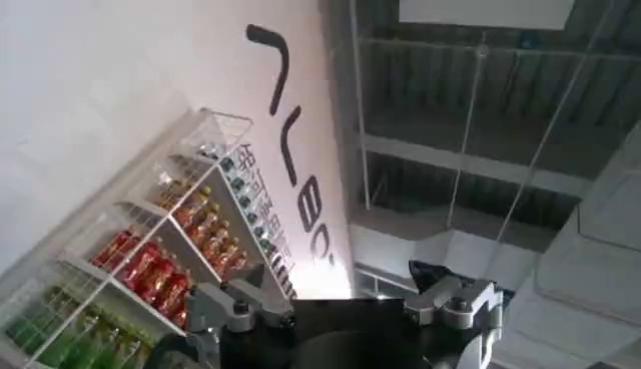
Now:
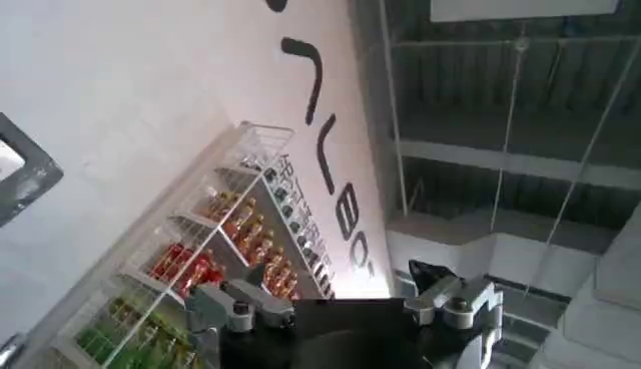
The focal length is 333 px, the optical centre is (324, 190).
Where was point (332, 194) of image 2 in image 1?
[294, 186]
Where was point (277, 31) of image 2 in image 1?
[244, 18]
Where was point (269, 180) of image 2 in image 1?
[226, 170]
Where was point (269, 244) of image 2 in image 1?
[224, 234]
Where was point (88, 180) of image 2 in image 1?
[24, 161]
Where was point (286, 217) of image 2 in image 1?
[243, 207]
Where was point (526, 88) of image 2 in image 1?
[486, 93]
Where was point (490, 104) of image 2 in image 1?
[452, 106]
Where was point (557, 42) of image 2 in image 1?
[515, 52]
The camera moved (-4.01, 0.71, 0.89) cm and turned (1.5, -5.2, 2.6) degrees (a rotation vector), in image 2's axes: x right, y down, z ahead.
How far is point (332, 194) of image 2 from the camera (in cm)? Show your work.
Match in image 1: (294, 186)
Lens distortion: small
Corrected for the turn = (294, 186) rotated by (-1.5, 5.2, -2.6) degrees = (324, 195)
Parallax in x = 324 - 332 = -8 px, too small to triangulate
Depth ~ 177.5 cm
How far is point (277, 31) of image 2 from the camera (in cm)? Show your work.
Match in image 1: (244, 18)
Lens distortion: small
Corrected for the turn = (244, 18) rotated by (-1.5, 5.2, -2.6) degrees = (269, 35)
Parallax in x = 269 - 277 = -8 px, too small to triangulate
Depth ~ 123.1 cm
